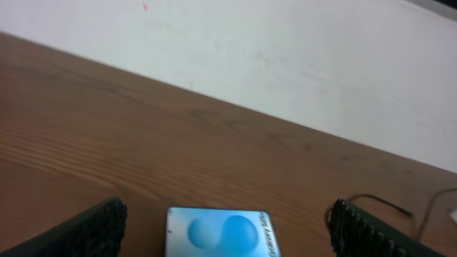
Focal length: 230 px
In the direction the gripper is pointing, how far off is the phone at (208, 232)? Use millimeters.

149 millimeters

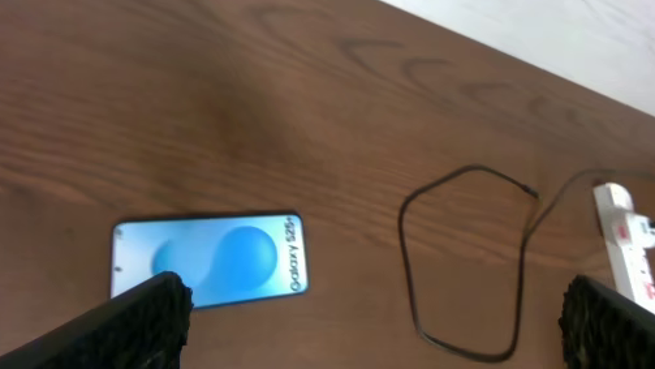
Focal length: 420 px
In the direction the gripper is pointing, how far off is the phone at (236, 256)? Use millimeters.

220 millimeters

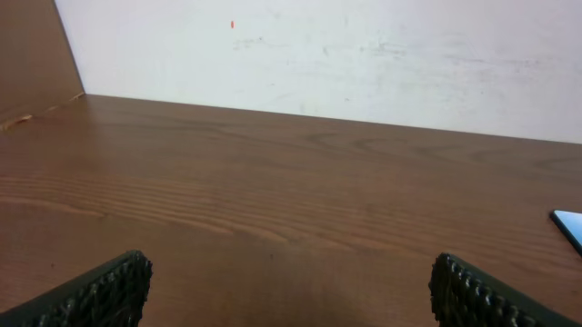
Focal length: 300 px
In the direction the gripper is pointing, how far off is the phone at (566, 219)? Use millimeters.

229 millimeters

